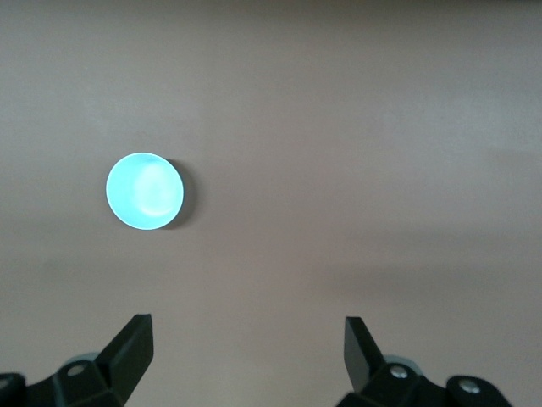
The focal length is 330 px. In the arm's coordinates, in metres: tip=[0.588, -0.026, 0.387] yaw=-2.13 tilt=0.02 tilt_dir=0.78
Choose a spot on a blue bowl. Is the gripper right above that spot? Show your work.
Blue bowl: at (144, 186)
Going straight down, the gripper lands at: (268, 214)
Offset right in the picture: about -0.206 m
Offset up in the picture: about 0.049 m
Picture right, in the arm's axes = (cos(yaw), sin(yaw)) = (cos(-2.13), sin(-2.13)) = (-0.531, -0.848)
Picture up, in the arm's axes = (-sin(yaw), cos(yaw)) = (0.848, -0.531)
Move = offset right * picture right + offset up * picture up = -0.206 * (-0.531, -0.848) + 0.049 * (0.848, -0.531) = (0.151, 0.149) m
New position = tip + move = (0.588, -0.026) + (0.151, 0.149) = (0.739, 0.123) m
Length of the move = sqrt(0.151^2 + 0.149^2) = 0.212 m
Lined up (within 0.02 m)? 0.212 >= 0.02, so no
